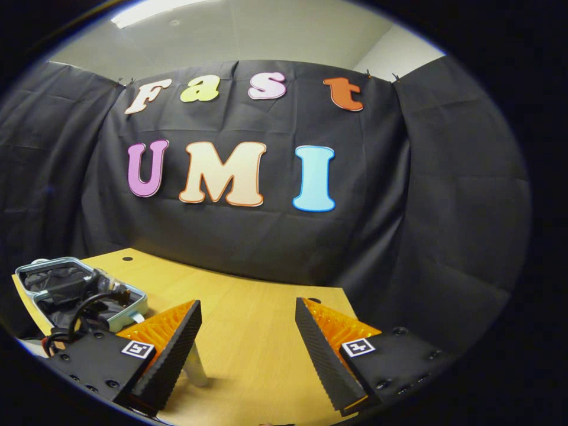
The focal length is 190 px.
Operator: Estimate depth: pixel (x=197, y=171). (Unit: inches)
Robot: About 28.1 in.
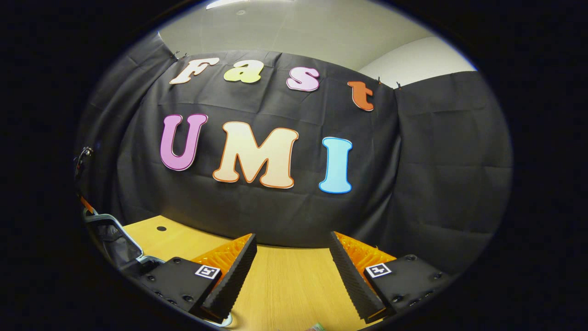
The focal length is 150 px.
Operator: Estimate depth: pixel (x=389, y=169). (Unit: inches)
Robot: About 30.0 in.
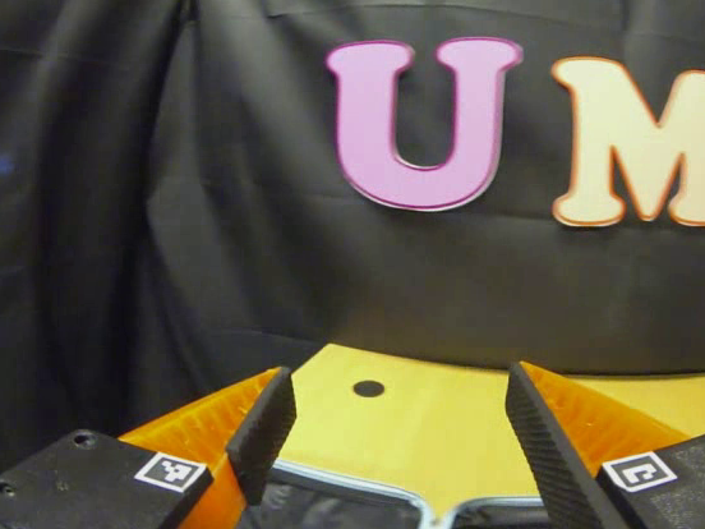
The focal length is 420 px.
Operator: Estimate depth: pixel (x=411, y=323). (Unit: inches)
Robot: About 27.7 in.
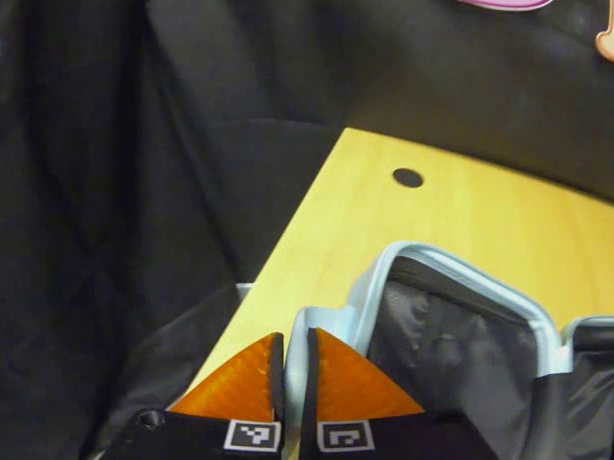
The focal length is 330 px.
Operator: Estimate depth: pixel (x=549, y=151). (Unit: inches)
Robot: About 18.1 in.
